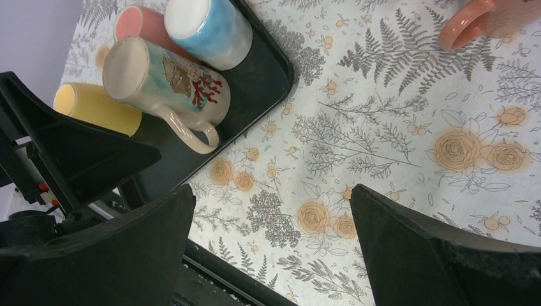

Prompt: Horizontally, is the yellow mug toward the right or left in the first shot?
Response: Left

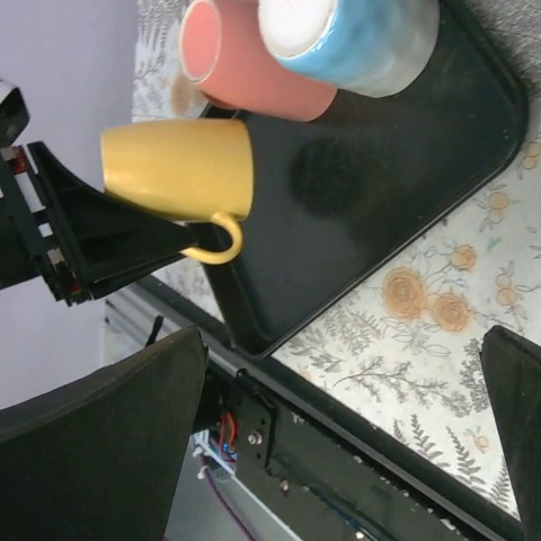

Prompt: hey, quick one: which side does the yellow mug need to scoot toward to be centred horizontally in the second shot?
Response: Right

